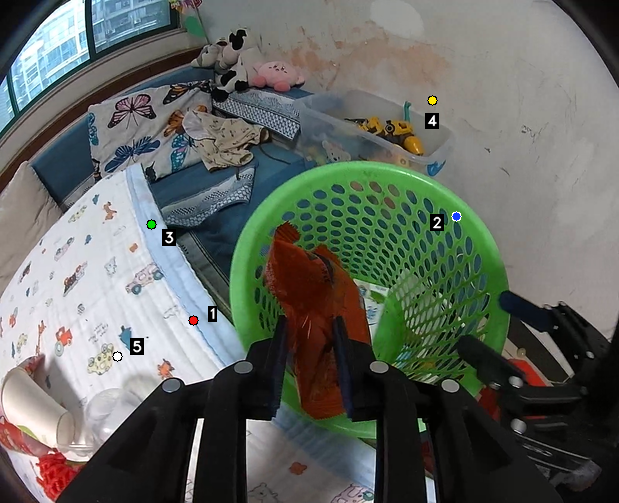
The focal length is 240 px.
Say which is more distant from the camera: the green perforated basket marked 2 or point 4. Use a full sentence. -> When the green perforated basket marked 2 and point 4 are compared by camera distance, the farther is point 4.
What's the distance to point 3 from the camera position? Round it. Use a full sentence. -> Relative to the camera, point 3 sits at a depth of 10 in.
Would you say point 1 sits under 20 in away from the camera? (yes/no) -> Yes.
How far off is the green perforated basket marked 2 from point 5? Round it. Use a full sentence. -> The actual distance between point 5 and the green perforated basket marked 2 is close to 15 in.
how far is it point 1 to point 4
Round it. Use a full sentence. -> Between point 1 and point 4, the distance is 33 in.
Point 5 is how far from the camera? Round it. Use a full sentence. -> The estimated depth of point 5 from the camera is 6 in.
